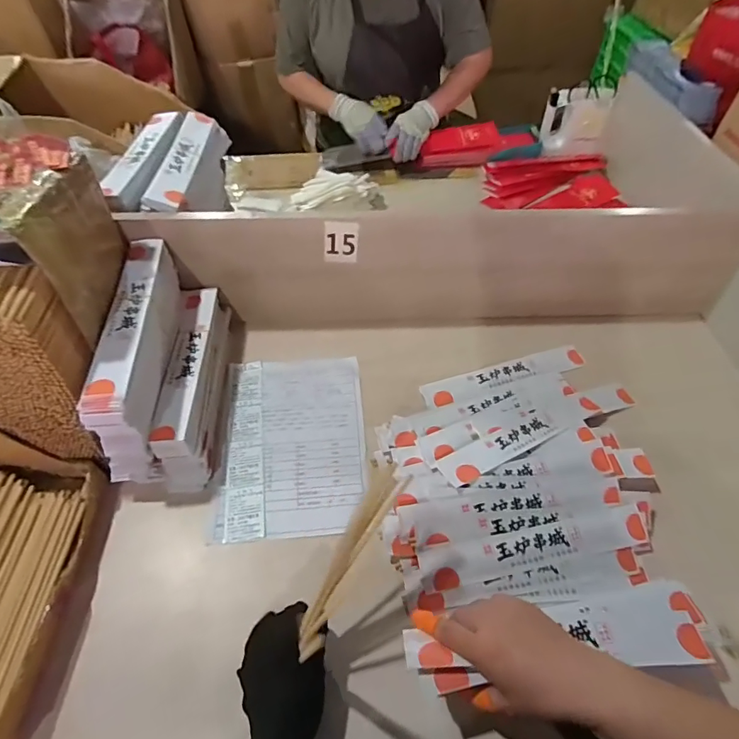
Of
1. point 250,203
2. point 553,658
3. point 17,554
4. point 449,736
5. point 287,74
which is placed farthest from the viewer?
point 287,74

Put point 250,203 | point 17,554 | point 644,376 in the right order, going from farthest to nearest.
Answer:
1. point 250,203
2. point 644,376
3. point 17,554

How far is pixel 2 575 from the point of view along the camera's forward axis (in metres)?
0.473

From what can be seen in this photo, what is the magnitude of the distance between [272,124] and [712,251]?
1413 millimetres

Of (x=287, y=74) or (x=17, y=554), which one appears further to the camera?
(x=287, y=74)

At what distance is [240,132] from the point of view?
5.163 ft

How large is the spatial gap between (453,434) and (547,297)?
1.291ft

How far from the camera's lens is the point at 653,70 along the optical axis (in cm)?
94.6

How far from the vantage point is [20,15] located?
1.201 metres

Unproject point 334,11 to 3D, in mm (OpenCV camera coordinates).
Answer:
(-79, -806, 1021)

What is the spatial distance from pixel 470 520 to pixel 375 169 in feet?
2.838

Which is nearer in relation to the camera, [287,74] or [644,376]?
[644,376]

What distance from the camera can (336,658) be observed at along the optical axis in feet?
1.576

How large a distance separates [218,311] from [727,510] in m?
0.834

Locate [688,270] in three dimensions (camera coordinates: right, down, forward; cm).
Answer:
(54.0, -16.7, 76.8)

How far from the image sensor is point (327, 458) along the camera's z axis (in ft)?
2.059

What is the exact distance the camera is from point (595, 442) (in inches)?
24.01

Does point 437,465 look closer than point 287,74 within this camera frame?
Yes

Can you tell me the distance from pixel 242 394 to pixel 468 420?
0.339 m

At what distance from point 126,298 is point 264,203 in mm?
508

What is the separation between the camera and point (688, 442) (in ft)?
2.338

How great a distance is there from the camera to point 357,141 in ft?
3.524

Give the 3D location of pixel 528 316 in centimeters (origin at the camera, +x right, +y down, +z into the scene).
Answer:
(30.6, -10.2, 87.2)
